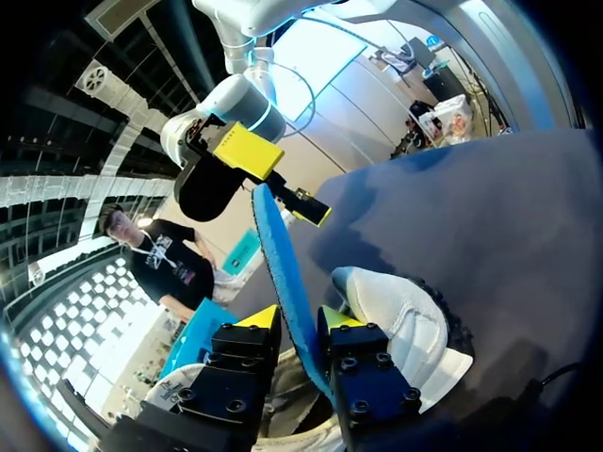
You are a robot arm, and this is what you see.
Pixel (387, 297) or pixel (202, 148): which one is farther away from the camera? pixel (202, 148)
Pixel (138, 250) or pixel (139, 189): which one is farther away from the camera? pixel (139, 189)
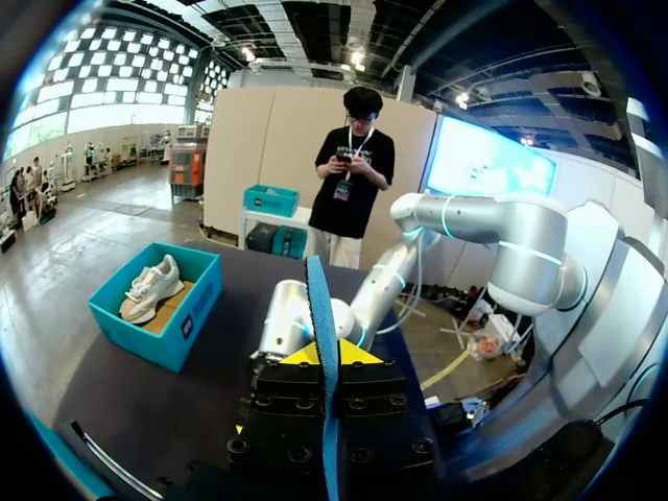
Pixel (187, 268) or pixel (349, 293): which one is farther away from the camera? pixel (349, 293)
Pixel (182, 125) or pixel (288, 177): which one is farther away from the camera? pixel (182, 125)
